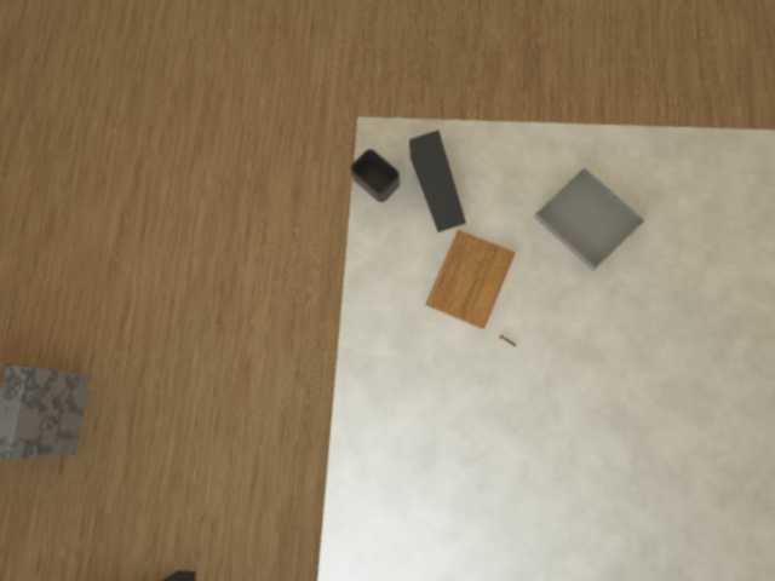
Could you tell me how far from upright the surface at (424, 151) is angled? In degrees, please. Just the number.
65
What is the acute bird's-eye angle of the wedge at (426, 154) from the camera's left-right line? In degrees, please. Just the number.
72
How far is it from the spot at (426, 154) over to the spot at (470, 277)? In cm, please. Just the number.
26.2
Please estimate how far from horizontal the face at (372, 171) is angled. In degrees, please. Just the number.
1
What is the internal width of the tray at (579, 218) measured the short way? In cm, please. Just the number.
13.8
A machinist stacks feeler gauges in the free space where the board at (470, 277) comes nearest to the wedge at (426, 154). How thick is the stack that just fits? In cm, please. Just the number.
0.9
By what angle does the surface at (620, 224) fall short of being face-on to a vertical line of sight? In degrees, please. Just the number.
0
